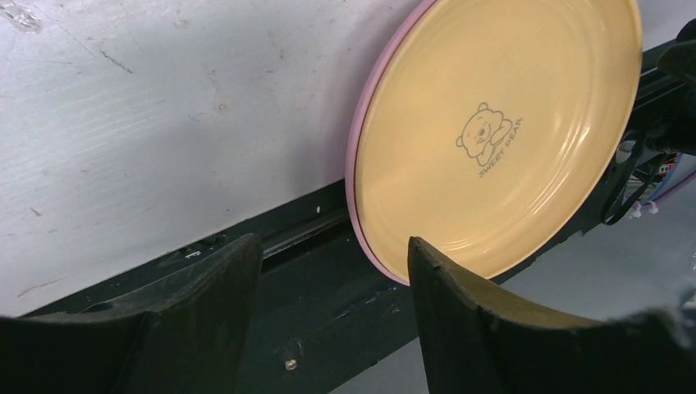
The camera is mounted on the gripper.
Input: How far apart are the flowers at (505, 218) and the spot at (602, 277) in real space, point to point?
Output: no flowers visible
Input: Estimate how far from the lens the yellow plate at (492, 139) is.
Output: 23.0cm
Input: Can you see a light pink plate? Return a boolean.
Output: true
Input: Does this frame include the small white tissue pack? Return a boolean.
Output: false
